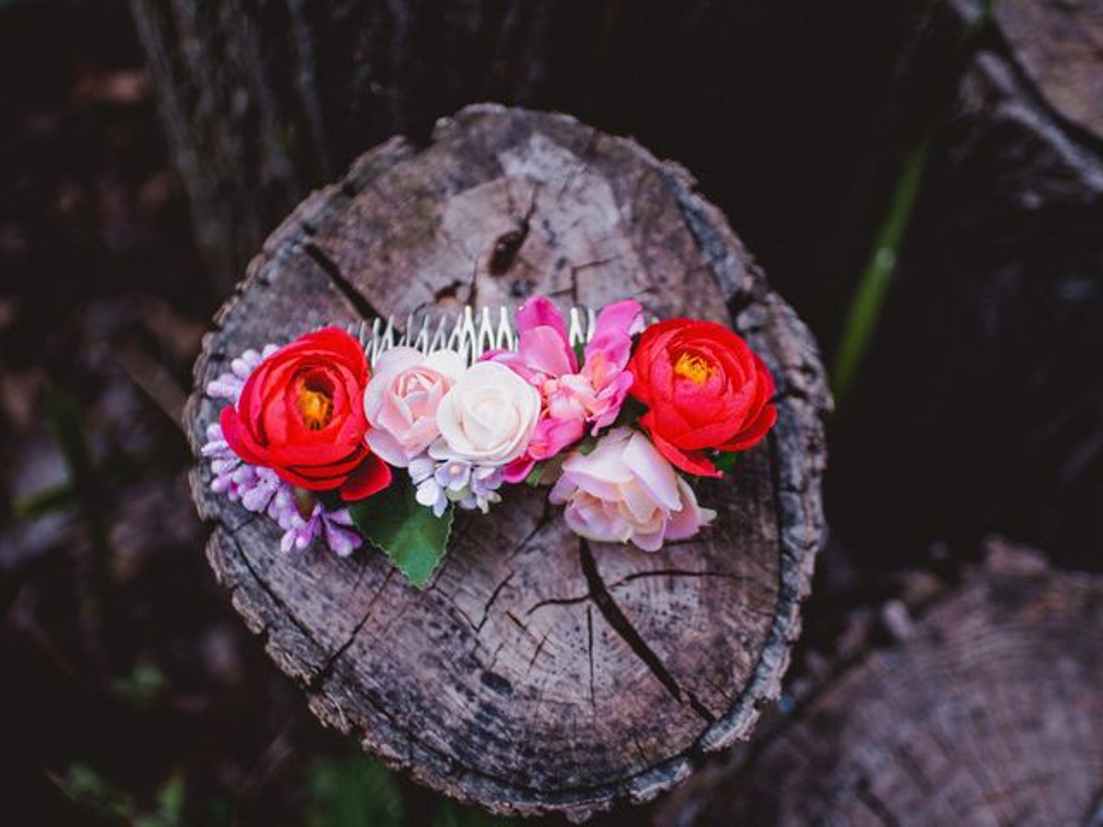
[request] Is the floral hair comb at (486, 426) less than 100 mm away from where the picture was taken? (yes/no)
[reply] no
[request] Which is further into the scene, the tree stump at (517, 581) or the point at (907, 71)?
[reply] the point at (907, 71)
[request] What's the distance from my viewpoint to the silver comb at (459, 331)?
[reply] 334 mm
[request] I need to know: is the point at (890, 700) over 240 mm from the camera? (yes/no)
[reply] yes
[request] What's the depth of the point at (388, 248) in this frame?
[reply] 348 mm
[request] Measure the straight-line distance from the point at (890, 700) to the silver comb at (459, 331).
[reply] 232 mm
[request] How far does the camera sit from the point at (676, 684)?
[reply] 321 mm
[request] What is the Euclidean distance between the floral hair comb at (486, 426) and the point at (676, 684)?
[reply] 99 mm
